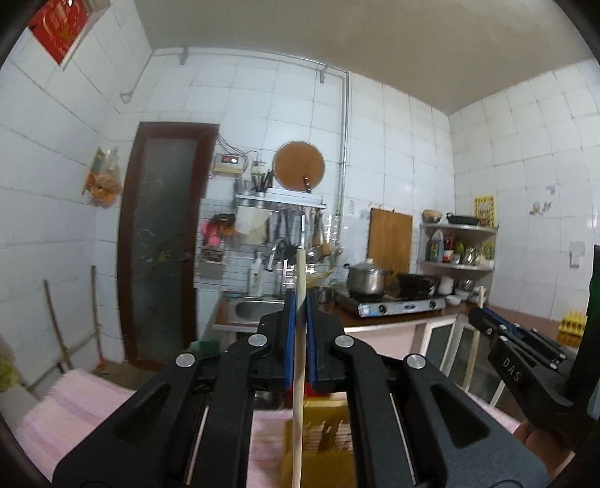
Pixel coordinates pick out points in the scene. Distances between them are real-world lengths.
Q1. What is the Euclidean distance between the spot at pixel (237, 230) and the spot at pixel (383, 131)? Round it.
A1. 1.5m

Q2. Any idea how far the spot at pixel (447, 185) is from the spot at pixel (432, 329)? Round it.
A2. 1.5m

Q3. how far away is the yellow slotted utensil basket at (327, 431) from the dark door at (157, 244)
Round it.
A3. 1.5m

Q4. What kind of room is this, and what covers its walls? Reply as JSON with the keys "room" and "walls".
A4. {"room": "kitchen", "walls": "white tiles"}

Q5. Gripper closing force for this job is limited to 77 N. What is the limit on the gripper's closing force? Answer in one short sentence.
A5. The closing force is limited to 77 N.

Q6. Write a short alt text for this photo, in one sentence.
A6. A gripper holds a thin pale stick upright in a tiled room with a sink, a stove and corner shelves.

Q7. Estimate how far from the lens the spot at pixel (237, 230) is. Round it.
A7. 1.3m

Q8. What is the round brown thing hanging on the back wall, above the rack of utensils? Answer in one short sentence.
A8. It looks like a round wooden cutting board.

